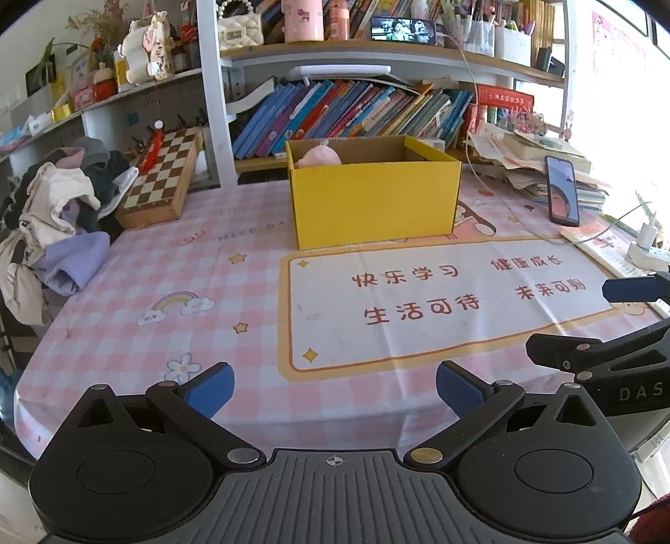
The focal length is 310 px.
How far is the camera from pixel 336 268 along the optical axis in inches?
15.38

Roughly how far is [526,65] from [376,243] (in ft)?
2.22

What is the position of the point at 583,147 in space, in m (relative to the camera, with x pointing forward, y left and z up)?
(0.638, -0.732, 0.418)

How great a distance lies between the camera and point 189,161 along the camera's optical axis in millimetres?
595

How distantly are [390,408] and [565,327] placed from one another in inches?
9.13

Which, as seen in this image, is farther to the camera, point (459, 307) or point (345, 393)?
point (459, 307)

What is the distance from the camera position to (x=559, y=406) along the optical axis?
68 millimetres

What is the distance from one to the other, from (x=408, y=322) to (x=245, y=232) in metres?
0.30

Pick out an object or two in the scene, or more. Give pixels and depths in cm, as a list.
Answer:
- yellow box [373,197]: 39.6 cm
- desk [126,268]: 41.8 cm

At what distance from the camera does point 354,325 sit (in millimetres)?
312

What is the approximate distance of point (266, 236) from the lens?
47.0cm

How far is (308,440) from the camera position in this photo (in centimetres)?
23.8

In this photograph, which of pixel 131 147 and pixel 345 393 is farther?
pixel 131 147

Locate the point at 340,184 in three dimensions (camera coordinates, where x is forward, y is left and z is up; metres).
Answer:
(0.378, -0.005, 0.130)

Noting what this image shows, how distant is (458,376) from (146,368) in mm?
289

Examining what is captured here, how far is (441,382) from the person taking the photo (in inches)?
5.07

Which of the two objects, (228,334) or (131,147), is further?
(131,147)

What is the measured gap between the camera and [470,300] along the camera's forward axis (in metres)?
0.33
